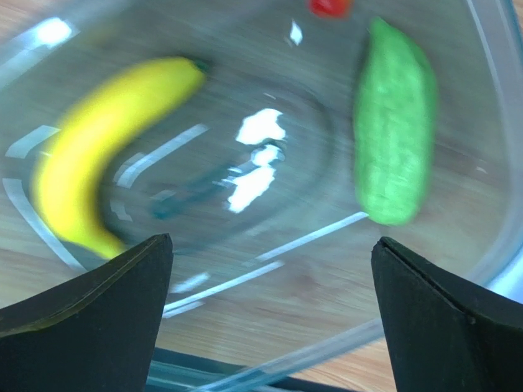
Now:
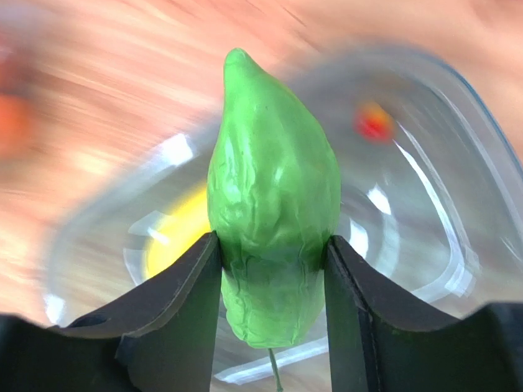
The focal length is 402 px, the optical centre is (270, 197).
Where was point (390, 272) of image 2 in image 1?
[342, 181]
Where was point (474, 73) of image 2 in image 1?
out of view
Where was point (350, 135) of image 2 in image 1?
[299, 12]
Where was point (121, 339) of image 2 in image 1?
on the gripper
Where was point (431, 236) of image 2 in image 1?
hidden
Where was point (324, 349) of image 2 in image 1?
[268, 269]
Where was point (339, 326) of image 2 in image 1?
on the gripper
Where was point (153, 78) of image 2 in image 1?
out of view
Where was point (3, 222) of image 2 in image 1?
out of view
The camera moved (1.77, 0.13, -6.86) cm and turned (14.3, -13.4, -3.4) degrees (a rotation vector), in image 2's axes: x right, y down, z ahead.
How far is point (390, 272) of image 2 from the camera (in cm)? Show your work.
In image 1: (342, 181)
Lens distortion: small
Without the rotation = (342, 181) rotated by (-14.3, 13.4, 3.4) degrees = (447, 293)
Disparity in x = 447 - 390 = 57 px
Pixels from centre = 447 - 270 = 177 px
Depth = (focal length * move right - pixels from centre * move ahead) / disparity = (402 * 1.77 - 177 * (-6.86)) / 57 = (711.54 - (-1214.22)) / 57 = 1925.76 / 57 = 33.8 cm
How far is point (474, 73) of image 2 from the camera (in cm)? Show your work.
In image 1: out of view, so can't triangulate
Depth by eye ~ 29.5 cm
